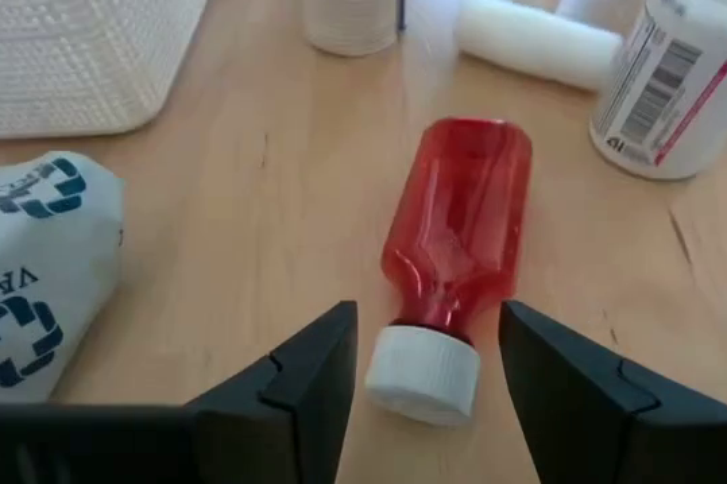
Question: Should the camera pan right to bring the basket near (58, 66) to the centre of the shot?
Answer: No

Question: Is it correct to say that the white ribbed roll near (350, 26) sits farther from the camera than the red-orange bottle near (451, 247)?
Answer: Yes

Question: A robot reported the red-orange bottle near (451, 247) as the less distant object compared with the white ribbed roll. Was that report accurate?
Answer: Yes

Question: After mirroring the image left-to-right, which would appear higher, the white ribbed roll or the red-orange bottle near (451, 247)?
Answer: The white ribbed roll

